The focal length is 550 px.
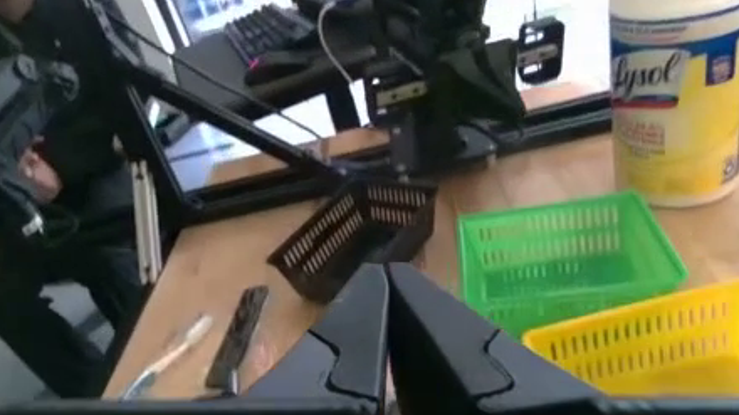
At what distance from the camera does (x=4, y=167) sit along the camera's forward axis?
2.350ft

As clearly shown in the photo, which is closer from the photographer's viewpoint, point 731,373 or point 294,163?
point 731,373

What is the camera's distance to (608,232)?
47.9 centimetres

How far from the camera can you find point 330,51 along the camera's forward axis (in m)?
0.96

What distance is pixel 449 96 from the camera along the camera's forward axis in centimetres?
44.9

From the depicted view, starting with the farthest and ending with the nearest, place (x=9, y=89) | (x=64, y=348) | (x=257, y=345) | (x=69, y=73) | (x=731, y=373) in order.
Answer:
(x=64, y=348), (x=69, y=73), (x=9, y=89), (x=257, y=345), (x=731, y=373)

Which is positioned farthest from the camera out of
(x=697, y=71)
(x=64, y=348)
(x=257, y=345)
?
(x=64, y=348)

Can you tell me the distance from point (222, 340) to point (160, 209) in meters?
0.25

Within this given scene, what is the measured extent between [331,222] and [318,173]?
12.4 cm

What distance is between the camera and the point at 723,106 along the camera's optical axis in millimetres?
458

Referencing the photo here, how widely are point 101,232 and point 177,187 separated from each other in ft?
0.49

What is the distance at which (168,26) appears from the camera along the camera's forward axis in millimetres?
3259

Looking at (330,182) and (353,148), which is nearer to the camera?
(330,182)

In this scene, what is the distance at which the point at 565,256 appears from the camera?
1.610ft

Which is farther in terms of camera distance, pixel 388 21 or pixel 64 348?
pixel 64 348

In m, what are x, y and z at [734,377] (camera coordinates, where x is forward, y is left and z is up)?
(0.362, -0.232, -0.108)

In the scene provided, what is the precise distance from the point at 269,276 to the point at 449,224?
0.656 ft

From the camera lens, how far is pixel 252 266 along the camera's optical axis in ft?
2.00

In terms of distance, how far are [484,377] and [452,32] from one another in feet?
1.40

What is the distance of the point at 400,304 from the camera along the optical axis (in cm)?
8.8

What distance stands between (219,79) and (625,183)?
2.448 ft

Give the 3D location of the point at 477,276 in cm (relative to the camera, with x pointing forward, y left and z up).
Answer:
(47.3, -9.1, -5.8)

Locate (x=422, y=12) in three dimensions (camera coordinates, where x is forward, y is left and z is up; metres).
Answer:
(0.471, -0.045, 0.169)
